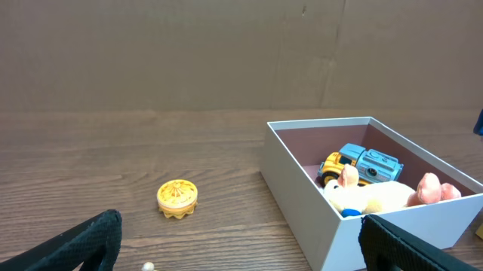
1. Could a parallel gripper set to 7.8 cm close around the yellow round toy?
yes
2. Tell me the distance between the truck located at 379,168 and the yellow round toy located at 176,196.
27.2 cm
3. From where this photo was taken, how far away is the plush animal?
28.6 cm
